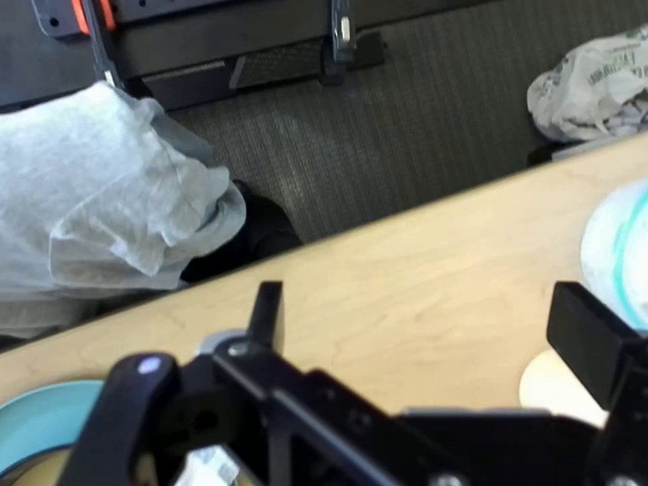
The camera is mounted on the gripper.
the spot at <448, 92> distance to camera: 52 in
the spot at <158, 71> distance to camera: 18 in
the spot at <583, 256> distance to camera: 19 in
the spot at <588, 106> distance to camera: 50 in
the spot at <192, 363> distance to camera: 5 in
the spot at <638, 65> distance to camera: 50 in
